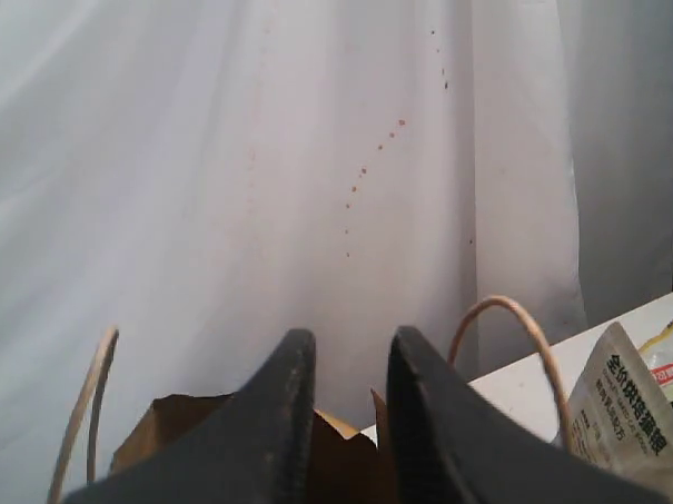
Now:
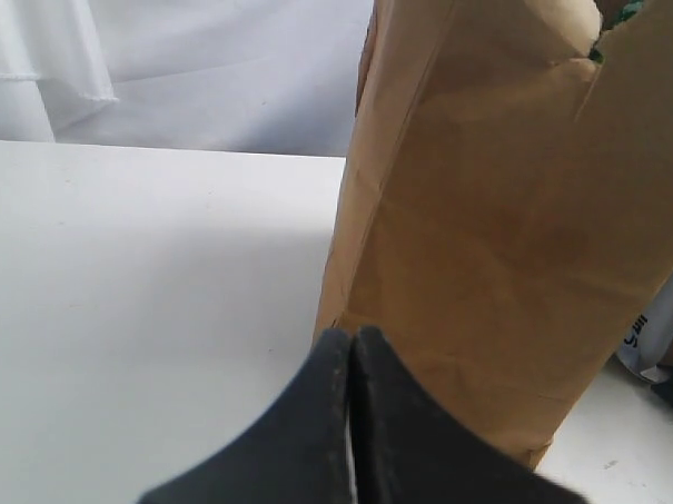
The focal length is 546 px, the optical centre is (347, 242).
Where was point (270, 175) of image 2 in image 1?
out of view
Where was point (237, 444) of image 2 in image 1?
on the gripper
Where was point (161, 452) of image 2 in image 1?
out of view
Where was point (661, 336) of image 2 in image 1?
out of view
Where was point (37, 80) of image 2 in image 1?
out of view
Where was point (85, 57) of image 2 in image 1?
out of view
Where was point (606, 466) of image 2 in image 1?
out of view
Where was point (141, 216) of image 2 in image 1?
out of view
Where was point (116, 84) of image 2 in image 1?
out of view
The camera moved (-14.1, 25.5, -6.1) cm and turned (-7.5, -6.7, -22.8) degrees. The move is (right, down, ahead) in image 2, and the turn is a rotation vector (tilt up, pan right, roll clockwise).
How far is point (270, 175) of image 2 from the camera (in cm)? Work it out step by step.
Match in image 1: out of view, so can't triangulate
Depth ≈ 61.1 cm
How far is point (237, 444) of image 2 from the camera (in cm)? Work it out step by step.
Match in image 1: it moves with the camera, so can't triangulate
Depth ≈ 7.0 cm
